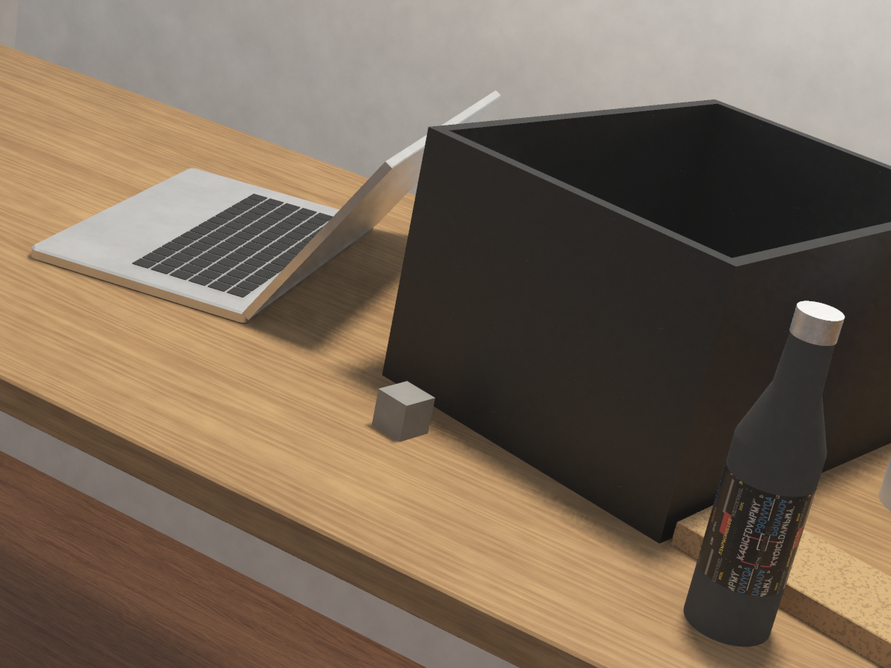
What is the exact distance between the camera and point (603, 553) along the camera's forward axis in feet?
3.610

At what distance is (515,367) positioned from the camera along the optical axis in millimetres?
1199

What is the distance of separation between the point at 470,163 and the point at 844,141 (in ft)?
2.700

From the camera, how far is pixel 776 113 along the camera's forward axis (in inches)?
74.89

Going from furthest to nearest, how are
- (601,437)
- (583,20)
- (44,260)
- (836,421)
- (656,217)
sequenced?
(583,20) → (656,217) → (44,260) → (836,421) → (601,437)

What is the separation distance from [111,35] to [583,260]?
57.70 inches

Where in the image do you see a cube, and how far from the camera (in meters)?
[403, 411], 1.191 meters

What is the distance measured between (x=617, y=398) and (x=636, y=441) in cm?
3.4

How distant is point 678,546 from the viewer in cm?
112.5

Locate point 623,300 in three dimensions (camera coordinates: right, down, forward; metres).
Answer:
(0.128, -0.024, 1.115)

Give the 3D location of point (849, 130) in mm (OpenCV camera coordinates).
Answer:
(488, -246, 1862)

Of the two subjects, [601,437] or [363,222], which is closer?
[601,437]

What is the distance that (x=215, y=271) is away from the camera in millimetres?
1417

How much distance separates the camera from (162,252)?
4.700 feet

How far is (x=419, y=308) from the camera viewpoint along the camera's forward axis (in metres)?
1.262

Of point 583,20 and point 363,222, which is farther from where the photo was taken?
point 583,20

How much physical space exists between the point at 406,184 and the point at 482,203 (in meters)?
0.323

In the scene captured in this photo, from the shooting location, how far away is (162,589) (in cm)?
246.8
